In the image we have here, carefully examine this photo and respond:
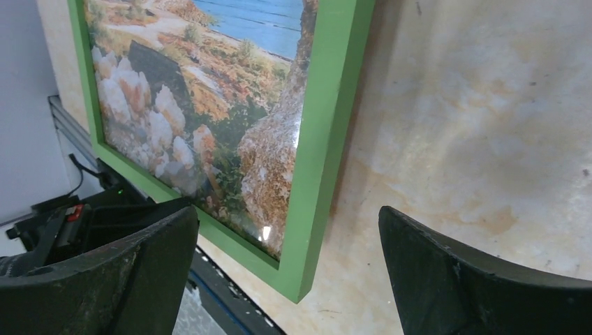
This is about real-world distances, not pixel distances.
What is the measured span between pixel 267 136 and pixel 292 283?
10.9 centimetres

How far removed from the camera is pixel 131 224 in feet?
0.853

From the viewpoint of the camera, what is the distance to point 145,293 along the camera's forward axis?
0.307 ft

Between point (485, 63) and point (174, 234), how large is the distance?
0.164 m

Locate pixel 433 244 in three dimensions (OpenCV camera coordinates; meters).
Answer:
(0.043, 0.024, 0.094)

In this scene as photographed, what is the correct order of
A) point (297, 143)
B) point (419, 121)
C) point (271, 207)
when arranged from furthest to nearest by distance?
1. point (271, 207)
2. point (297, 143)
3. point (419, 121)

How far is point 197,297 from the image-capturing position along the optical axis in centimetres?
48.7

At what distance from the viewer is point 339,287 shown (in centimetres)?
27.5

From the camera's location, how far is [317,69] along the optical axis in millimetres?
165

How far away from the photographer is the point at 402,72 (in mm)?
174

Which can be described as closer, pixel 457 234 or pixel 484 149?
pixel 484 149

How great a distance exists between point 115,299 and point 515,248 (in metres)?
0.195

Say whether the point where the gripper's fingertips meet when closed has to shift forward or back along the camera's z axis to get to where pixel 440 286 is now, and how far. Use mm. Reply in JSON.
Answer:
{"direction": "back", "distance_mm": 62}

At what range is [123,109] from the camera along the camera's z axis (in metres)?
0.349

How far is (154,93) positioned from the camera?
0.983 ft

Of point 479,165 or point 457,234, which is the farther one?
point 457,234

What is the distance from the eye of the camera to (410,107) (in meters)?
0.178

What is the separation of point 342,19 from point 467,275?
0.401 ft

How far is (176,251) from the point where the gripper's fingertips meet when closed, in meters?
0.054

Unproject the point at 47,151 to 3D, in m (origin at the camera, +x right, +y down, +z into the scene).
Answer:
(-0.562, -0.042, 0.672)

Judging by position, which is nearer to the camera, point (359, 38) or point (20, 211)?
point (359, 38)

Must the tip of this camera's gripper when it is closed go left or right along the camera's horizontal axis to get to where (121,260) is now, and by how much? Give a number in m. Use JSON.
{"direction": "left", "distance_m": 0.044}

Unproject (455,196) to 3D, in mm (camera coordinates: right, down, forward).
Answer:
(96, 16, 181)

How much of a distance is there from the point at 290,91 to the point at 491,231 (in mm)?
148

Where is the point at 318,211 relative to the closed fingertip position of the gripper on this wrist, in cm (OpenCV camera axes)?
(1.8, 0.6, 4.7)

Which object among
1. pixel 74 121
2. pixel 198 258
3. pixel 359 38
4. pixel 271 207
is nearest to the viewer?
pixel 359 38
